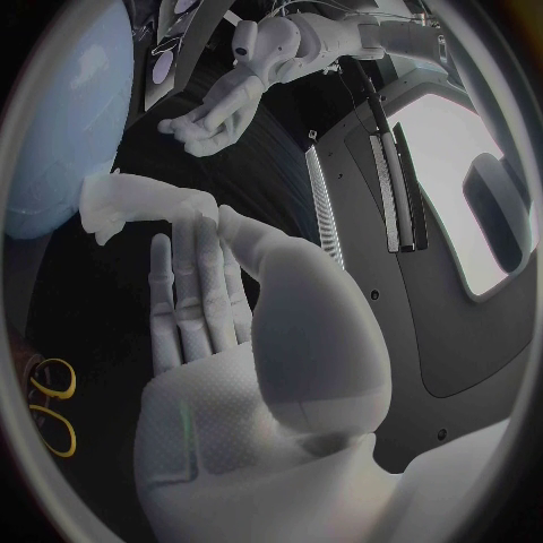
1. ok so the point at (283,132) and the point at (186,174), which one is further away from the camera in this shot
the point at (283,132)
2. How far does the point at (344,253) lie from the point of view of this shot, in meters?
about 1.47 m
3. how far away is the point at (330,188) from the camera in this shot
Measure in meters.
about 1.84 m
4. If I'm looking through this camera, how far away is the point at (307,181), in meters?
about 2.00 m
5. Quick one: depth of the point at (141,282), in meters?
about 0.44 m
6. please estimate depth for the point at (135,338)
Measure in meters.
about 0.38 m
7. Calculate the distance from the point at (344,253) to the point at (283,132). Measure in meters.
about 1.78 m
